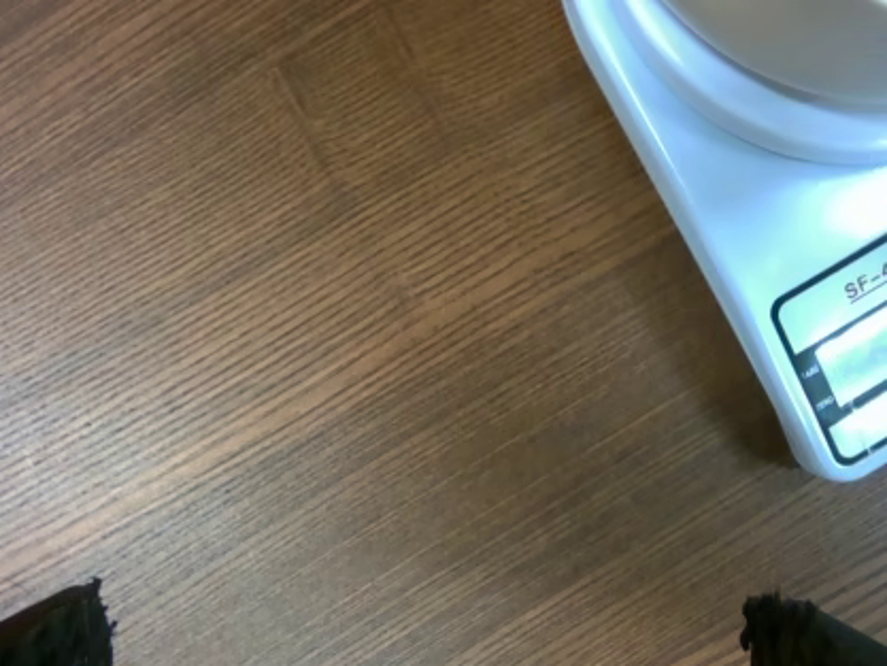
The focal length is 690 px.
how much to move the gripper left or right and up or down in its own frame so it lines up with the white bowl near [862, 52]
The alignment correction needed for the white bowl near [862, 52] in the tool frame is 0.075 m to the right and 0.072 m up.
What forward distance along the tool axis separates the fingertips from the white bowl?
Roughly 0.065 m.
